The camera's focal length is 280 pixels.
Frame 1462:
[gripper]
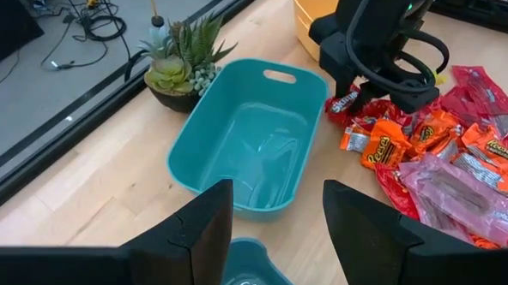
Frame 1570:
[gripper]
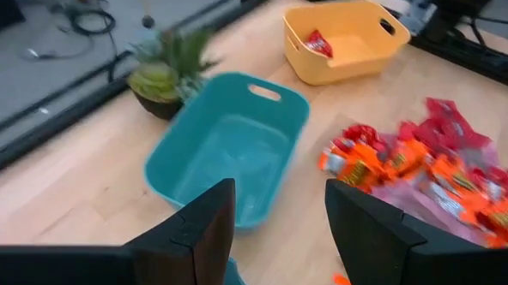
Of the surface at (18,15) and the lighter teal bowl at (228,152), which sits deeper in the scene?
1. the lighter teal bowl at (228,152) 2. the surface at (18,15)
2
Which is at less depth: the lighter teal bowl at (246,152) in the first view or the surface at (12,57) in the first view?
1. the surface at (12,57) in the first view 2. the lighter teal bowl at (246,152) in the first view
2
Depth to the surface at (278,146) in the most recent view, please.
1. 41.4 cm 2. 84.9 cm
1
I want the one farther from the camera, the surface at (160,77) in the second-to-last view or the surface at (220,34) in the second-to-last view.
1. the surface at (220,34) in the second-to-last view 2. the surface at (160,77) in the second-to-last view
1
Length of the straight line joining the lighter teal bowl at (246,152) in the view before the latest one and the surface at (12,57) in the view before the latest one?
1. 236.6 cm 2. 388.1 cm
1
